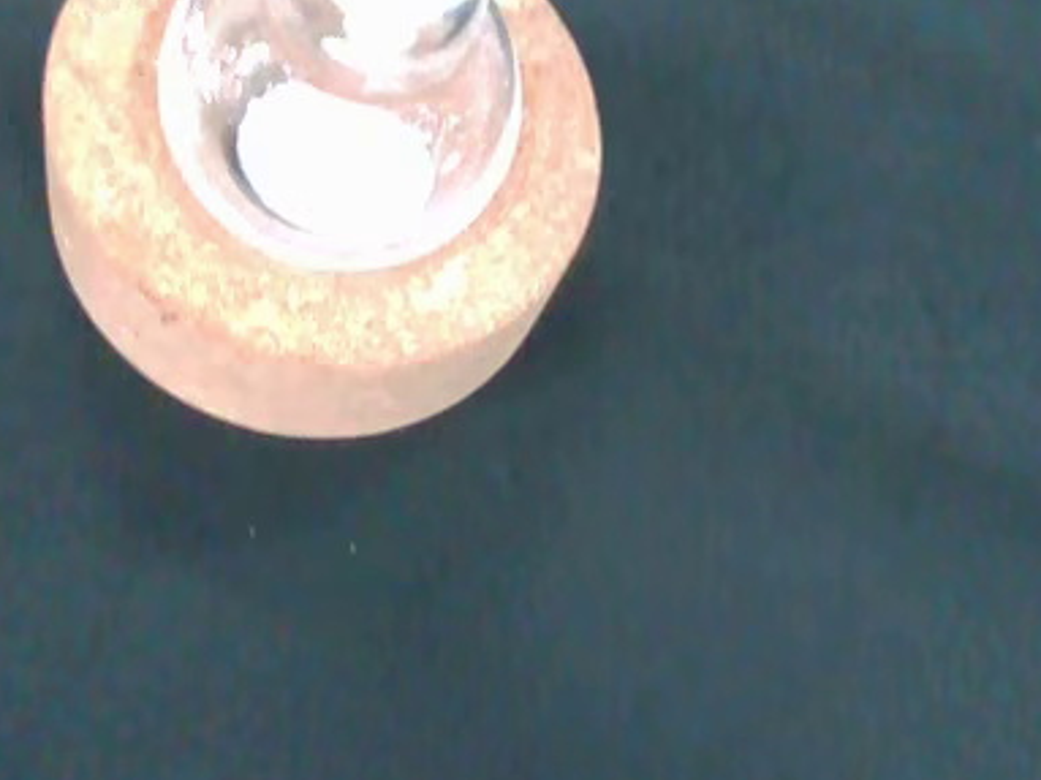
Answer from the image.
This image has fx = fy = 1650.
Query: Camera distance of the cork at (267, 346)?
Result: I'd say 0.224 meters.
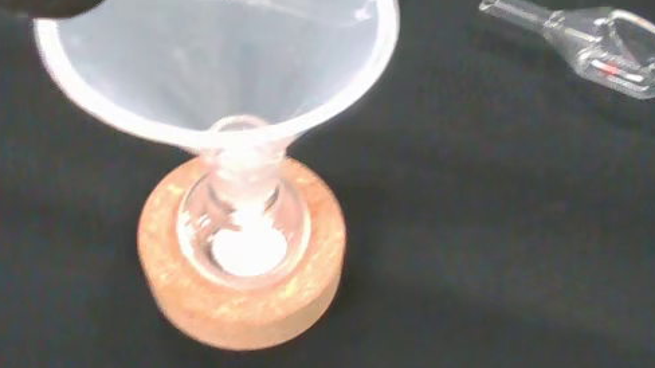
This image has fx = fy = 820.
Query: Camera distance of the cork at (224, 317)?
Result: I'd say 0.309 meters.
